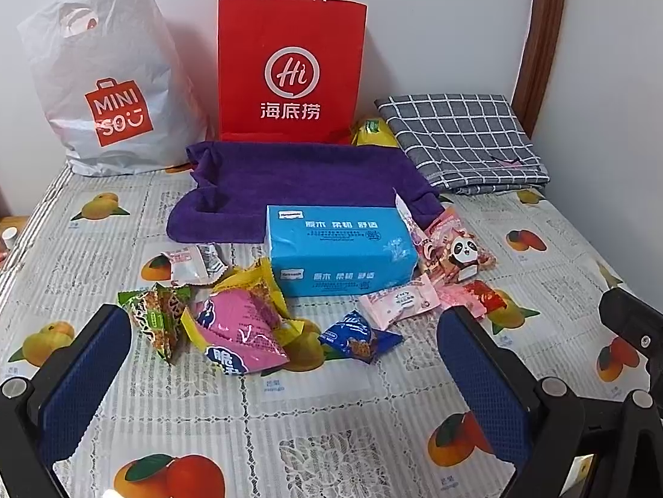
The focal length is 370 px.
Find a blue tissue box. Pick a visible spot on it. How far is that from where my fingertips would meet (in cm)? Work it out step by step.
Where the fingertips would meet: at (283, 299), depth ≈ 13.1 cm
Blue tissue box: at (339, 250), depth ≈ 35.9 cm
Ahead = object depth − fingertip depth = 35.9 − 13.1 = 22.8 cm
Right of the fingertips ≈ 5.5 cm
Down from the fingertips ≈ 1.2 cm
Straight-line distance = √(ahead² + right² + down²) = √(22.8² + 5.5² + 1.2²) = 23.5 cm
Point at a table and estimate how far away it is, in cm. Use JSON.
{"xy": [327, 458], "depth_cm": 23.5}
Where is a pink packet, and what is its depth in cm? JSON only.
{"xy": [239, 326], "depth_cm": 27.3}
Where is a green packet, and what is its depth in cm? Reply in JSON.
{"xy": [159, 315], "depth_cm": 29.5}
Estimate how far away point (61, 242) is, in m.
0.415
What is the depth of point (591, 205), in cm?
57.9
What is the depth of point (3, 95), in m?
0.570
